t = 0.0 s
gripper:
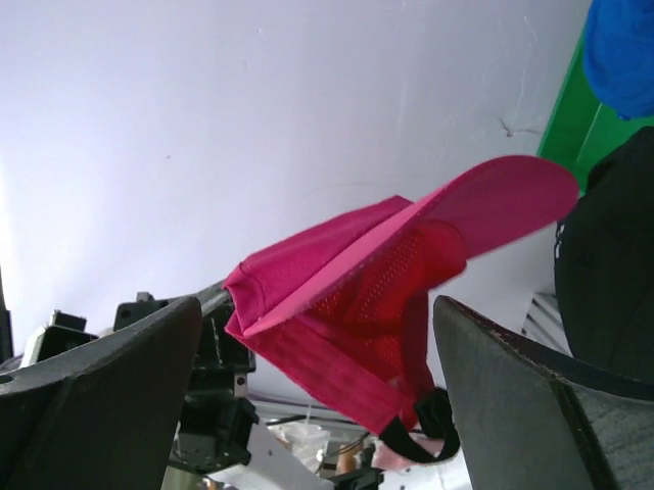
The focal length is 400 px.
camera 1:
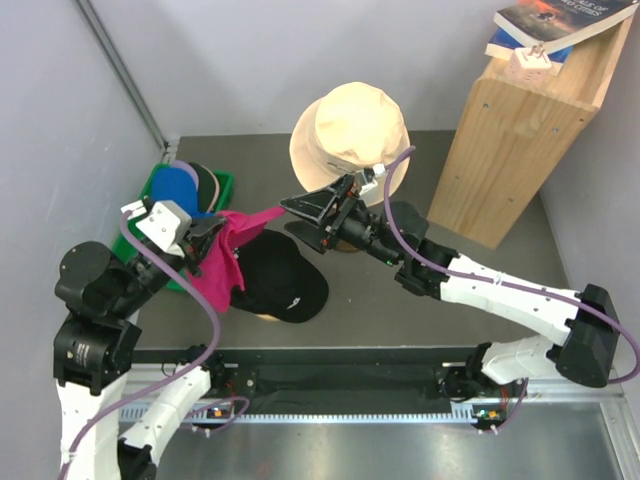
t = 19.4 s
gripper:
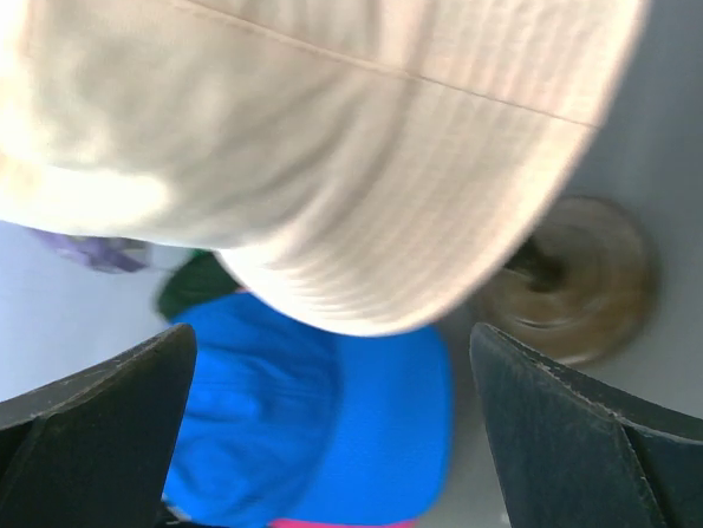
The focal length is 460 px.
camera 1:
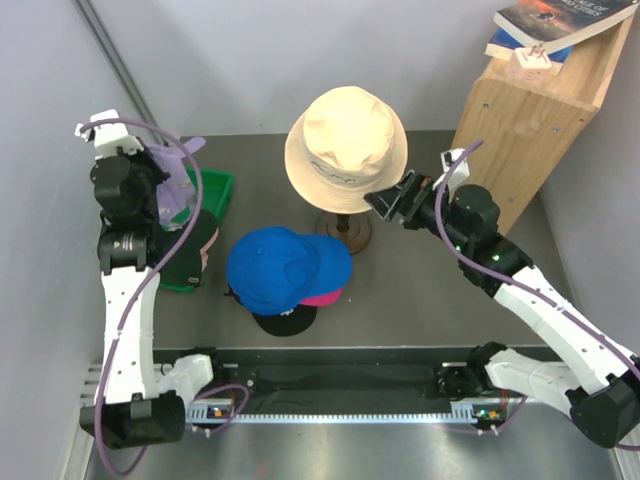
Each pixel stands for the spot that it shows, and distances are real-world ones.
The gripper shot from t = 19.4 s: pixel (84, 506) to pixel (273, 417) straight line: 24 cm
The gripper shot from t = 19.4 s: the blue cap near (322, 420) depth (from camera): 32 cm
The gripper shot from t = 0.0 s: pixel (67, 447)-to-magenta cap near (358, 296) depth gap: 17 cm
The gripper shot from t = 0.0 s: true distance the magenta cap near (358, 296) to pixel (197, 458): 27 cm
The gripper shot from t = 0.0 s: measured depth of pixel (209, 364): 28 cm
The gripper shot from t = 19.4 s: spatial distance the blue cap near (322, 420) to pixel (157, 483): 22 cm
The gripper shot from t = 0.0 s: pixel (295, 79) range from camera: 60 cm
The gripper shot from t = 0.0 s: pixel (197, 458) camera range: 39 cm
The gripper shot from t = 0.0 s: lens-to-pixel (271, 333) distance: 24 cm
